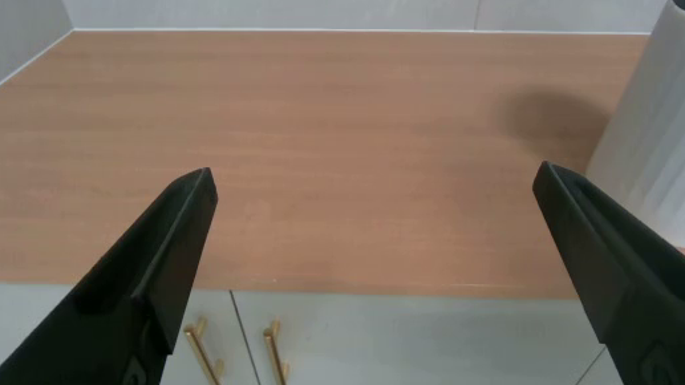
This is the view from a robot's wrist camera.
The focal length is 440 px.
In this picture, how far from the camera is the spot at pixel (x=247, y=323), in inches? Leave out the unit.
16.8

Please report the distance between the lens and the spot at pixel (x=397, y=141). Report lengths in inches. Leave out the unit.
21.7

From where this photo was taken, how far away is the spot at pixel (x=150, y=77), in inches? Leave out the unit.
27.2

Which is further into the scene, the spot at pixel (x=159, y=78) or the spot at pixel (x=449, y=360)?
spot at pixel (x=159, y=78)

